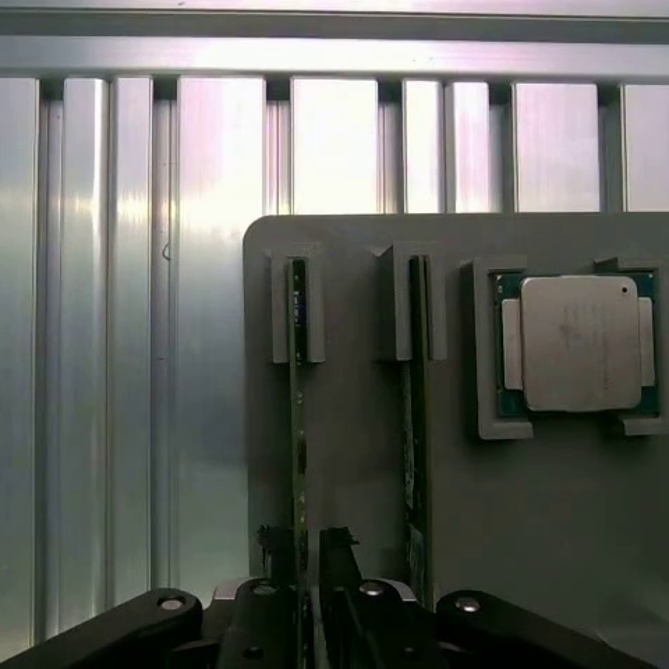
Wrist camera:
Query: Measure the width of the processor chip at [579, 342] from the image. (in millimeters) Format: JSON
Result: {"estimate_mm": 38}
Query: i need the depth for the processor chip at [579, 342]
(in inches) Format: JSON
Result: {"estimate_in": 6.7}
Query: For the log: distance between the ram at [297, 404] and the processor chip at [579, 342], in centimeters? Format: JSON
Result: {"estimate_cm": 9.1}
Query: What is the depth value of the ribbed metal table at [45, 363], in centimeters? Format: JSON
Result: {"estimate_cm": 18.9}
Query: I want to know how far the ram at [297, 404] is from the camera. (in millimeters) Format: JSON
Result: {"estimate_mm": 165}
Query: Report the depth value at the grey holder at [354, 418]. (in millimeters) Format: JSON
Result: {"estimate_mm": 181}
